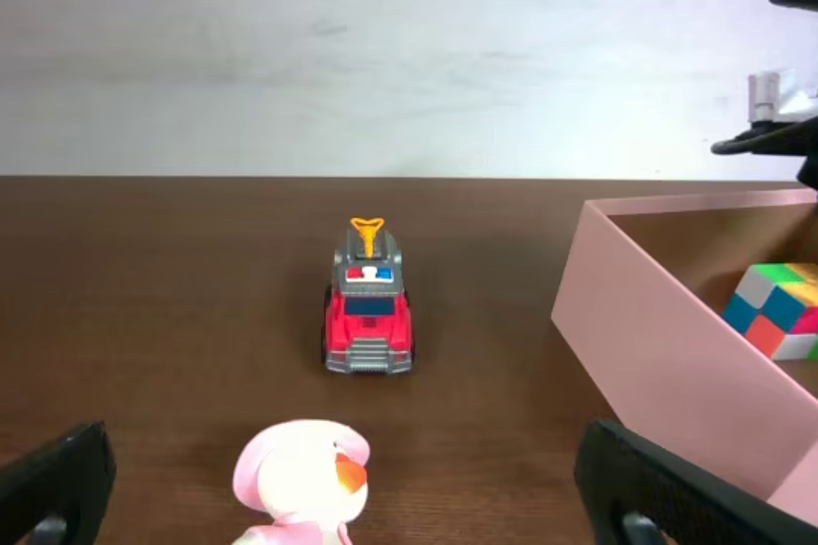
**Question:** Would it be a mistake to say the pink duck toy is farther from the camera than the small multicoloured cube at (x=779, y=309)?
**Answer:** Yes.

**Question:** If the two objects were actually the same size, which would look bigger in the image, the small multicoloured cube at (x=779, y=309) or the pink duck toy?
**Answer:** The pink duck toy.

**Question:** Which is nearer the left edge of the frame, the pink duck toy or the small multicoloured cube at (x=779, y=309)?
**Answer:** The pink duck toy.

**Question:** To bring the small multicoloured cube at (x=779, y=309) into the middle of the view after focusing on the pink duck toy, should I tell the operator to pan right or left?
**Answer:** Right.

